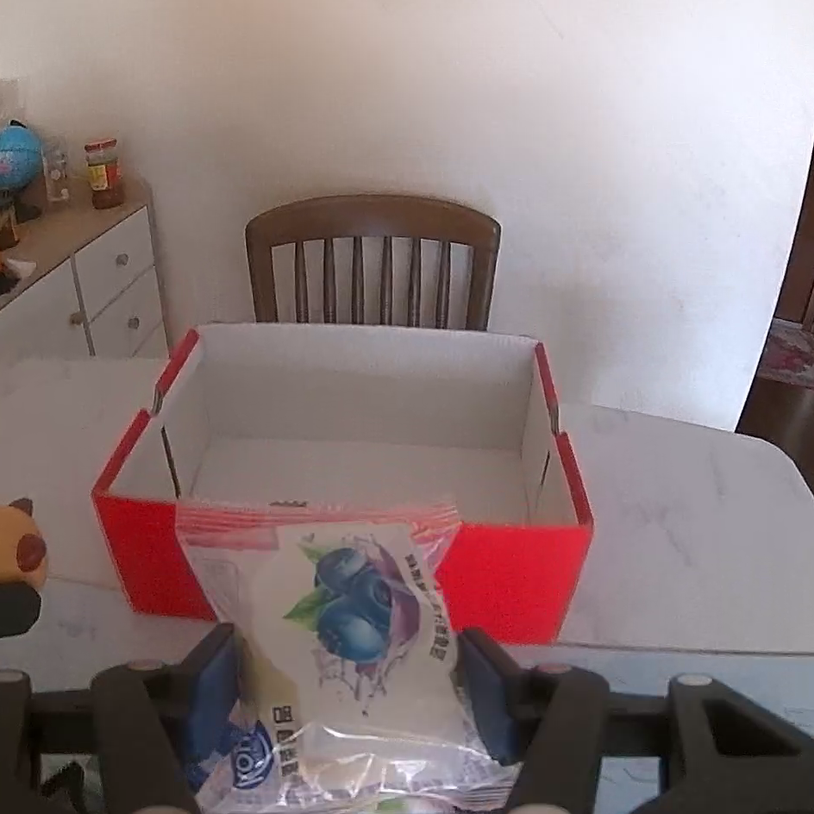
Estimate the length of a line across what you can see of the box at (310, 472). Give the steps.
Real size ≈ 27.7 cm
Endpoints: (112, 457), (585, 494)
Size in the image = √((585 - 112)² + (494 - 457)²) = 474 px
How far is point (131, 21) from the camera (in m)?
0.907
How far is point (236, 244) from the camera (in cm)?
119.4
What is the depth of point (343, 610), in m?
0.130
